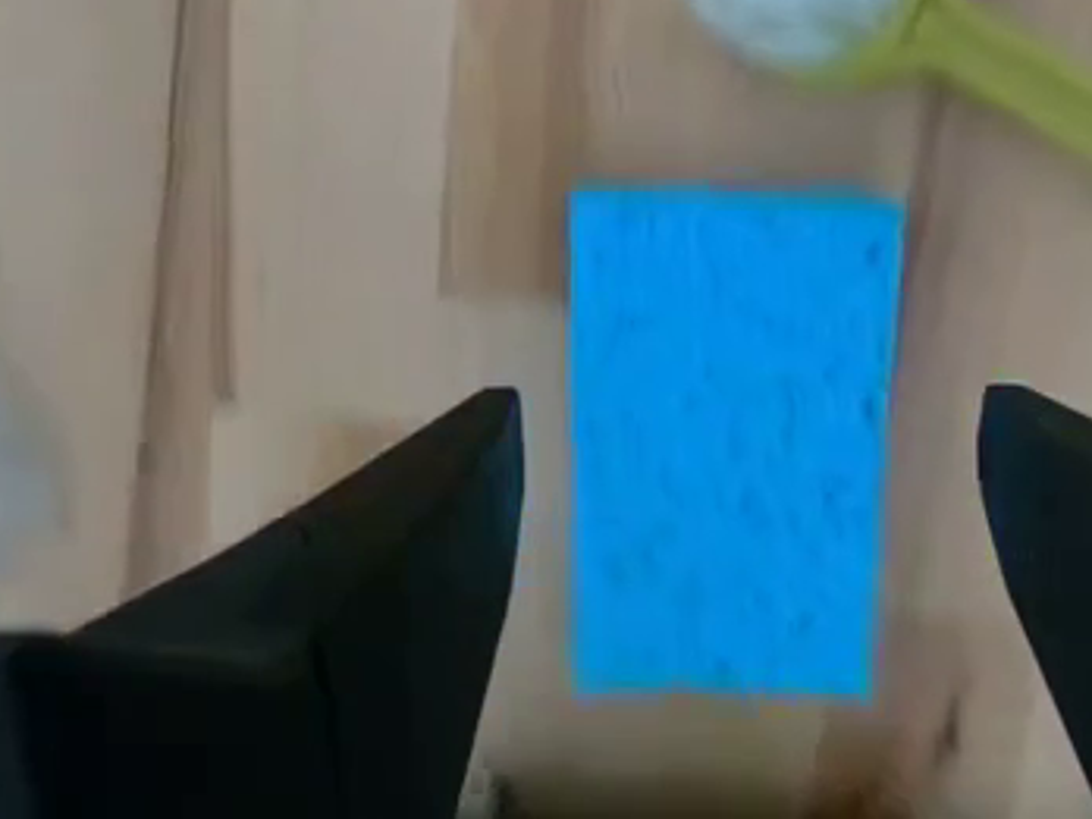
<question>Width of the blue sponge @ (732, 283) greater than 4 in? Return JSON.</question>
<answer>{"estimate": false}</answer>
